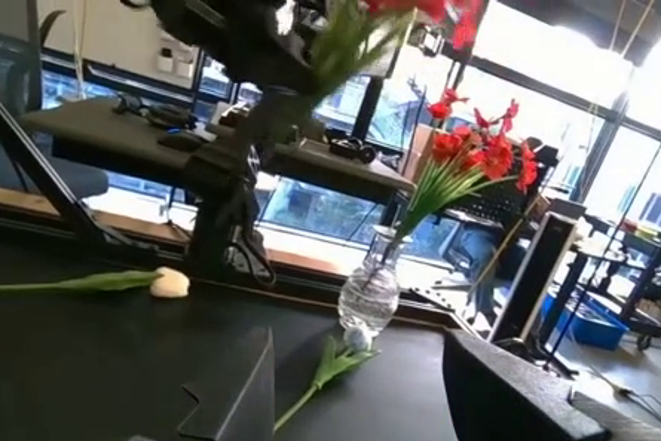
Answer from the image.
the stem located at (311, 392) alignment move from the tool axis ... 1 inch to the left, 8 inches down
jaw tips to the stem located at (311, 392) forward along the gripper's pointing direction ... 11 inches
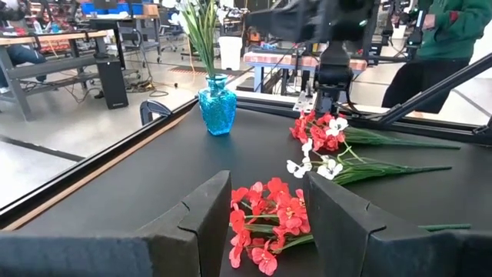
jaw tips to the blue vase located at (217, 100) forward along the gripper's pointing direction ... 16 inches
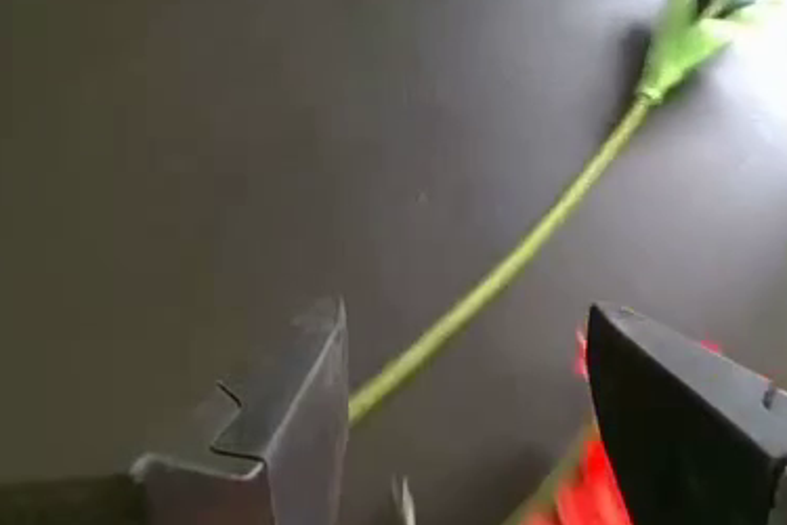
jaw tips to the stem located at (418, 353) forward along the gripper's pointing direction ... 4 inches
